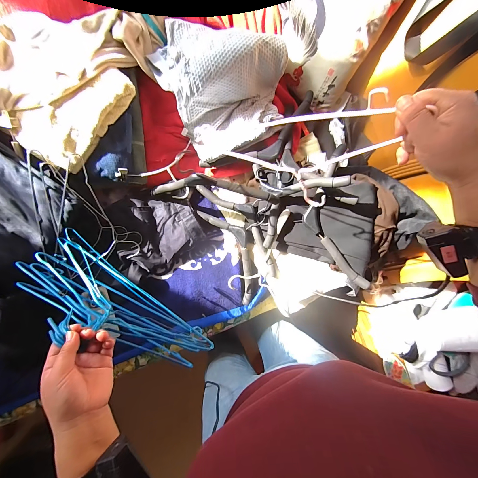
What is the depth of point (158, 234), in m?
0.69
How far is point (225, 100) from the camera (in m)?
0.55
